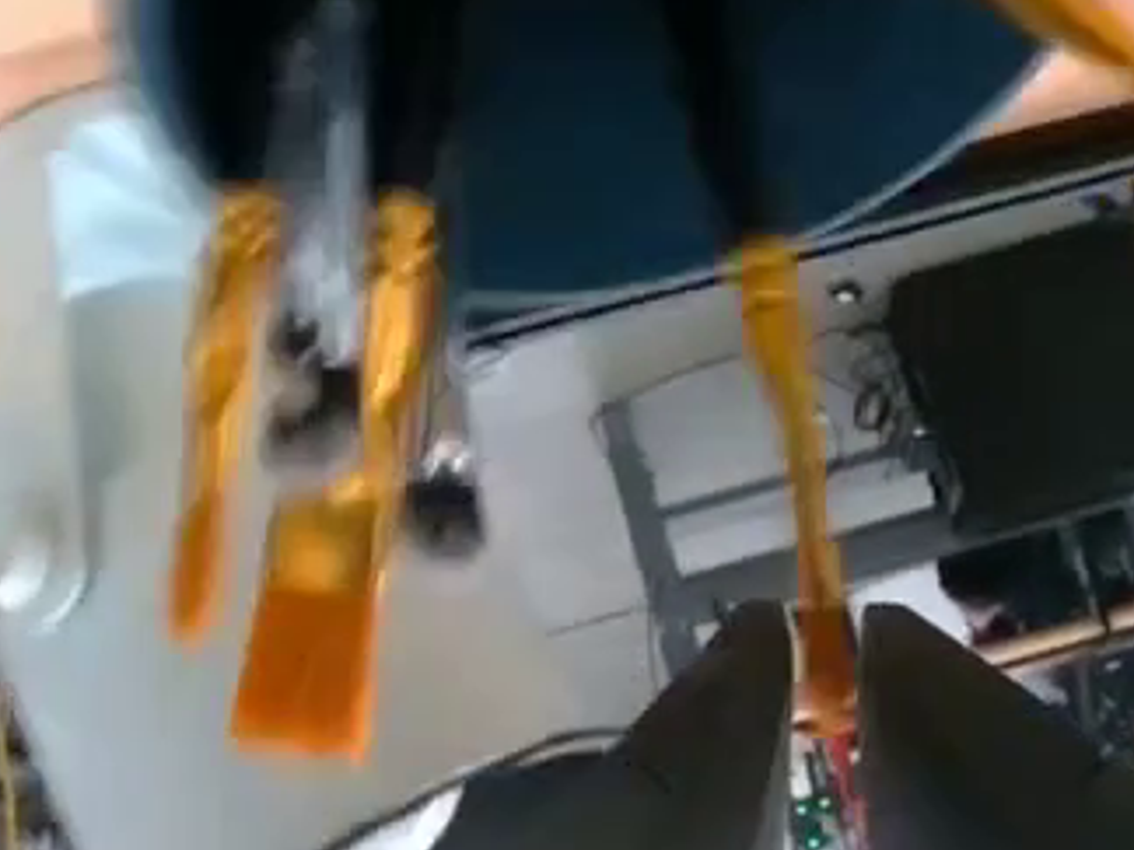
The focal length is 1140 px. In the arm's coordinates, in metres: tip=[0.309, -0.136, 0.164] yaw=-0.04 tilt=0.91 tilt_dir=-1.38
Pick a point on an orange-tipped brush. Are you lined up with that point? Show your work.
Orange-tipped brush: pixel (246, 218)
Spot straight below the gripper: (611, 20)
Offset right in the image ≈ -0.040 m
Offset up in the image ≈ 0.022 m (measured parallel to the ground, though from here the point appears below the landing spot)
Image right, in the arm's axes = (cos(yaw), sin(yaw)) = (cos(-0.04), sin(-0.04)) = (0.999, -0.040)
Image up, in the arm's axes = (-sin(yaw), cos(yaw)) = (0.040, 0.999)
Move = offset right * image right + offset up * image up = -0.040 * (0.999, -0.040) + 0.022 * (0.040, 0.999) = (-0.039, 0.024) m
Goal = tip + move = (0.309, -0.136) + (-0.039, 0.024) = (0.270, -0.112) m
Length of the move = sqrt((-0.039)^2 + 0.024^2) = 0.046 m
Lined up (within 0.02 m)? 0.046 >= 0.02, so no
